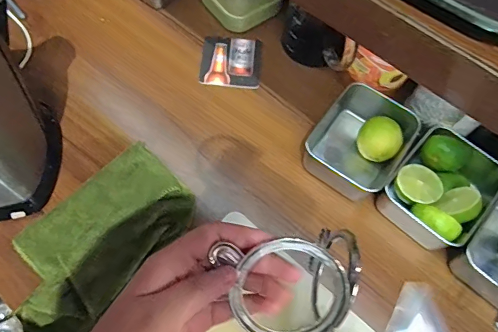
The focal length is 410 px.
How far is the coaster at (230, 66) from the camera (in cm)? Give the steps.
Opposite edges: (200, 62), (261, 62)
Physical size ≈ 9.2 cm
Size in the image = 261 − 200 = 61 px
Distance from the camera = focal length × physical size / size in the image = 410 × 9.2 / 61 = 61.8 cm
